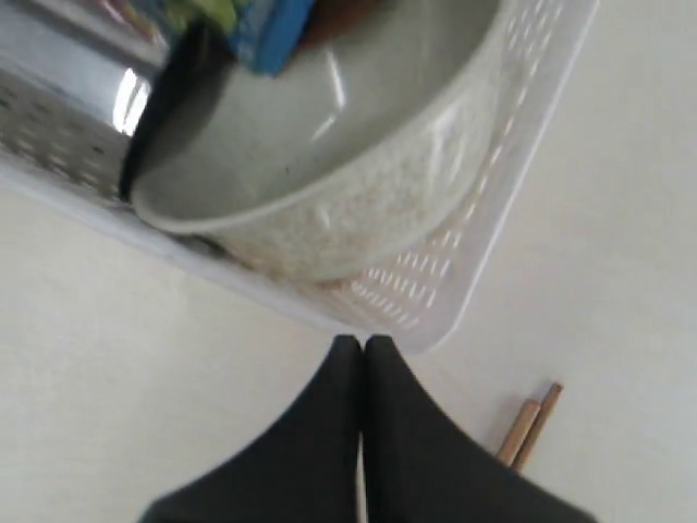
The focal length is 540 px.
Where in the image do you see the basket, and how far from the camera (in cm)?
(468, 286), 24.8 cm

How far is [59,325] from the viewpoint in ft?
0.678

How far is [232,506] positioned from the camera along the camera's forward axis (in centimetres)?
5.5

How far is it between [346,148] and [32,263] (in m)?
0.128

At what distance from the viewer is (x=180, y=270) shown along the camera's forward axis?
0.214 metres

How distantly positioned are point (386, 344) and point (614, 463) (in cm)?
21.5

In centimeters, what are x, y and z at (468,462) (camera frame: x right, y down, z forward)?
(1.6, 2.8, 6.9)

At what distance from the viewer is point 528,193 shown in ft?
0.831

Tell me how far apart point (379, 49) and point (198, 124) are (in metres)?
0.079

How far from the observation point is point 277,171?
8.54 inches

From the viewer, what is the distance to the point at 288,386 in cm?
22.9

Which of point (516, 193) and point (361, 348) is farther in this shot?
point (516, 193)

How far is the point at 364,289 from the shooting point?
0.234 meters

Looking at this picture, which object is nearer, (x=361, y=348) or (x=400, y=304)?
(x=361, y=348)

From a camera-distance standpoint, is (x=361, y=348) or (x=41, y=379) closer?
(x=361, y=348)

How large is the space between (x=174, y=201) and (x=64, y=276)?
6.2 centimetres

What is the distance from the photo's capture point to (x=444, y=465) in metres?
0.068

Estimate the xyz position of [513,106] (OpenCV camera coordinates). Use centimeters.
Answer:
(7.7, -6.2, 25.0)
